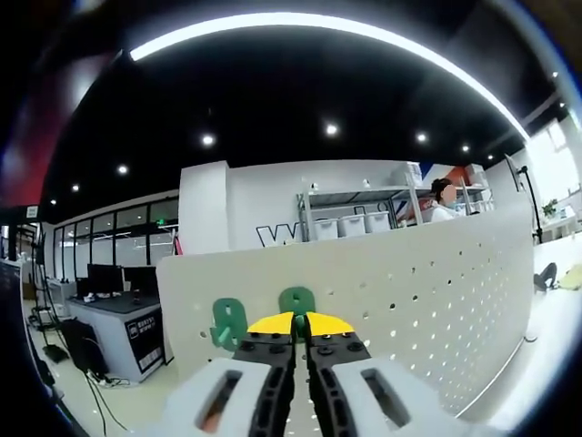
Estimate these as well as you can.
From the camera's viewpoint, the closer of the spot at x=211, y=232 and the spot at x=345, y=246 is the spot at x=345, y=246.
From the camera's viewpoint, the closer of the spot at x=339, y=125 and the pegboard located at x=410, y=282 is the pegboard located at x=410, y=282.
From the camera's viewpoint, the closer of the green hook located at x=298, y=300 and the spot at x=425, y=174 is the green hook located at x=298, y=300.
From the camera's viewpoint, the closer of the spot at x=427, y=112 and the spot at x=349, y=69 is the spot at x=349, y=69.
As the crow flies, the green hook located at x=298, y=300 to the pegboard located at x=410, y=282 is 0.3 ft.
